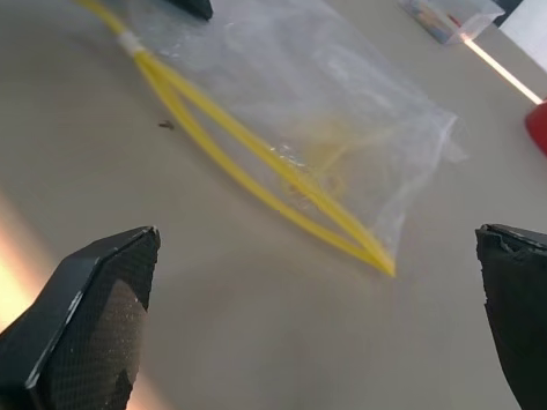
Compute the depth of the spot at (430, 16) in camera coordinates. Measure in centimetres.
Estimated at 52.3 cm.

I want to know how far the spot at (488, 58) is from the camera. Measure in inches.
About 22.6 in from the camera.

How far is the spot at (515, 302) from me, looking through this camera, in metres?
The depth is 0.082 m.

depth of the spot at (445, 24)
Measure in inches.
Roughly 20.4 in.

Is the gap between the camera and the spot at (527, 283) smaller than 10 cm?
Yep

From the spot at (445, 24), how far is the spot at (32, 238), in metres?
Roughly 0.501 m.

